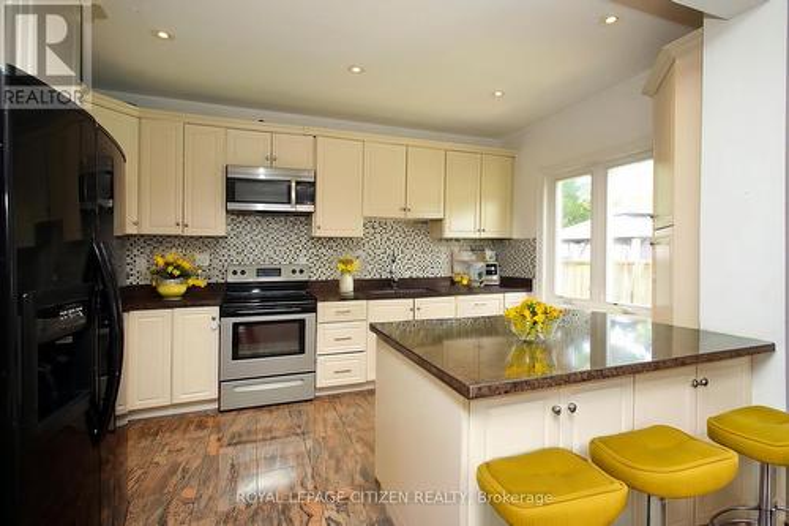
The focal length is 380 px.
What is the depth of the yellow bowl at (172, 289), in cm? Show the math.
Edges: (155, 287), (188, 287)
Real span ~ 25.0 cm
Span in pixels = 188 - 155 = 33 px
Depth = focal length * real span / span in pixels = 380 * 25.0 / 33 = 287.9 cm
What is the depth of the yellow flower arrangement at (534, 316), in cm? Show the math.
Edges: (504, 315), (563, 315)
Real span ~ 24.3 cm
Span in pixels = 563 - 504 = 59 px
Depth = focal length * real span / span in pixels = 380 * 24.3 / 59 = 156.5 cm
